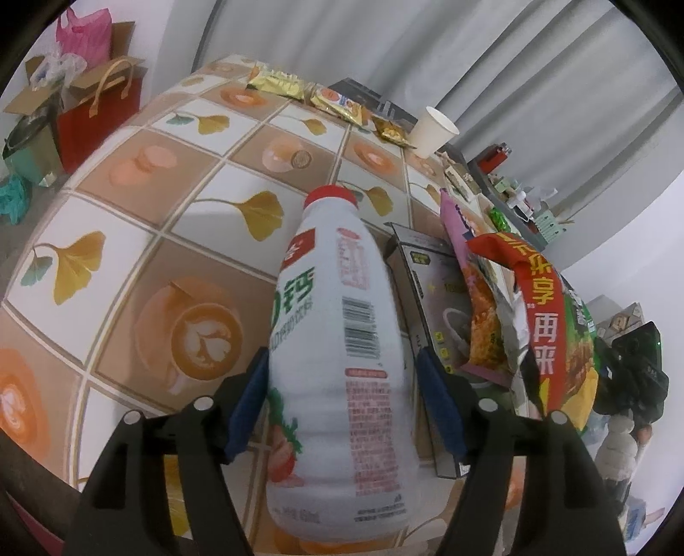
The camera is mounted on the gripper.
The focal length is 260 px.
Compared to the patterned tablecloth at [171, 205], how much farther from the lens is the white paper cup at [431, 131]?
The white paper cup at [431, 131] is 217 mm farther back.
Does the spot at [543, 359] sit beyond the 300 mm mark from the camera?
No
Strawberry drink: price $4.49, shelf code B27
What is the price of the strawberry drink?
$4.49
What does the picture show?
A gripper's dark fingers are around a white plastic bottle with a red cap, above a table with a leaf and coffee cup pattern.
Distance from camera: which is greater, the white plastic drink bottle at [337, 342] or the point at [428, 308]?
The more distant is the point at [428, 308].
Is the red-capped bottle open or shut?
Shut
Estimate how far the patterned tablecloth at [171, 205] lies from the white paper cup at [431, 131] in the physical scene.
The distance is about 406 mm.
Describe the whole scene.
A white bottle with a red cap is between the gripper's fingers over a table covered in a checked leaf and coffee cup pattern. Snack packets, a box and a white paper cup are on the table too. Behind it are a grey curtain, a red bag and a cardboard box.
